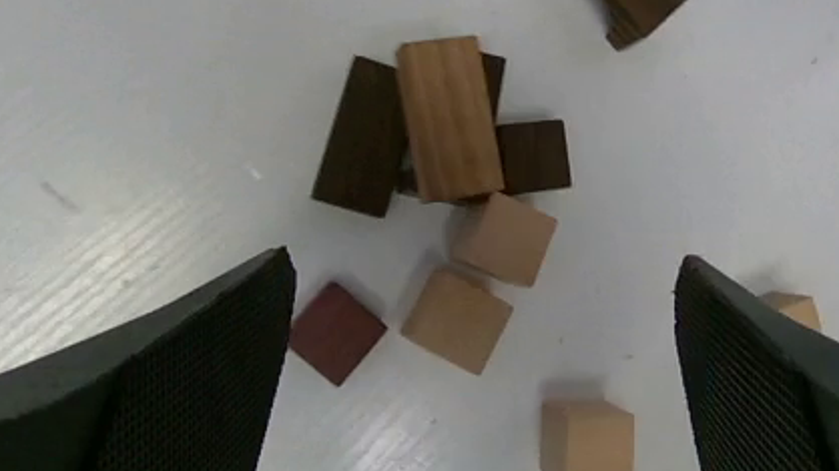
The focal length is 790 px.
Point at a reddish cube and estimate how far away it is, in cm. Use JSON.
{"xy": [338, 331], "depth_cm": 30.0}
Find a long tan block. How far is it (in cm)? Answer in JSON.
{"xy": [450, 117], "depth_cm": 29.0}
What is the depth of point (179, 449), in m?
0.100
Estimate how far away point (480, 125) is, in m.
0.294
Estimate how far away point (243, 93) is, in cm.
30.9
